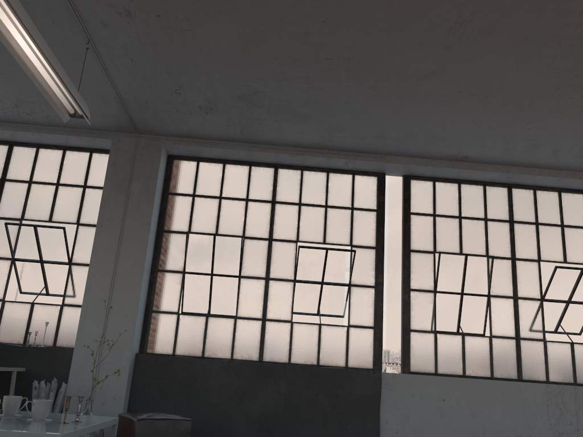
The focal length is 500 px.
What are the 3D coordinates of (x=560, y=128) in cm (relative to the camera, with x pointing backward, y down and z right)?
(-488, -101, 260)

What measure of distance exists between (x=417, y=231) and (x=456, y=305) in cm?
93

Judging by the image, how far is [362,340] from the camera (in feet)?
17.9

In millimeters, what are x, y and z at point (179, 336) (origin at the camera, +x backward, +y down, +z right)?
(-5372, 1102, -1197)

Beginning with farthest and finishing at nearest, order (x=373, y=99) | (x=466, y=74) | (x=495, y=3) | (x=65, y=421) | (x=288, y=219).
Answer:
(x=288, y=219), (x=373, y=99), (x=466, y=74), (x=495, y=3), (x=65, y=421)

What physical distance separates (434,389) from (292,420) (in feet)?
4.93

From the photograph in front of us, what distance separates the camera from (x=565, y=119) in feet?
15.5

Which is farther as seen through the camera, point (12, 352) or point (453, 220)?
point (453, 220)

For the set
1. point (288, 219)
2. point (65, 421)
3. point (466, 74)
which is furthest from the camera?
point (288, 219)

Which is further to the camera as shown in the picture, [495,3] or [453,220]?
[453,220]

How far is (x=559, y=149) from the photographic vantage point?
531 centimetres

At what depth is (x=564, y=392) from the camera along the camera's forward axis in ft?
17.4

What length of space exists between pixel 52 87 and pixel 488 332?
20.9m

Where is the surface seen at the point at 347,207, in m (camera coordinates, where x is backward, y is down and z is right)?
(-5.86, -0.29, 0.65)

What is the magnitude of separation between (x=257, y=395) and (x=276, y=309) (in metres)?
0.93

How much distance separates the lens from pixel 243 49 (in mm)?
4022

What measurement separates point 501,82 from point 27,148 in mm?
5092

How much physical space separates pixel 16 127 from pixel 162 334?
2.80 m

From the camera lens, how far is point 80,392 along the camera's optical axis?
191 inches

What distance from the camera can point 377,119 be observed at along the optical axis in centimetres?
496

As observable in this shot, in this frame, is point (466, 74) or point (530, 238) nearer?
point (466, 74)

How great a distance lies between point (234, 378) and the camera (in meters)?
5.13

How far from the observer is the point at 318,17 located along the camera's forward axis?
3614 millimetres
